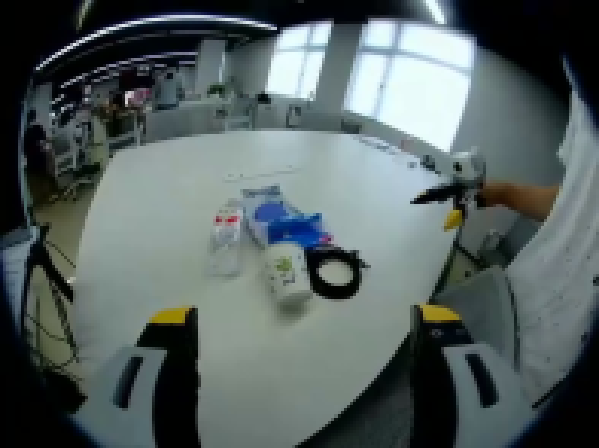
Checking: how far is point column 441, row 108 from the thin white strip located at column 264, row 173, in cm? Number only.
240.5
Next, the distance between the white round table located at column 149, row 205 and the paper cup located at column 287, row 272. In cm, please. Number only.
39.6
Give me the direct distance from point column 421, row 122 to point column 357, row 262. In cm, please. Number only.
248.6
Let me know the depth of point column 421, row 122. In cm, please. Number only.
195.4
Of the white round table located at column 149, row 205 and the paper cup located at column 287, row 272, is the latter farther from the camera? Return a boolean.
False
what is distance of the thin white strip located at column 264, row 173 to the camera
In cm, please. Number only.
62.3
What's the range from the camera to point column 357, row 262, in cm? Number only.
36.3
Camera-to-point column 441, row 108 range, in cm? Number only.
167.2
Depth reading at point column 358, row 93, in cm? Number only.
242.3
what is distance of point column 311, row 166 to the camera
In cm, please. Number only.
75.1
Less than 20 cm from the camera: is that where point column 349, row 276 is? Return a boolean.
False
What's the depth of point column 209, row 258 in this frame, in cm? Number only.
31.1
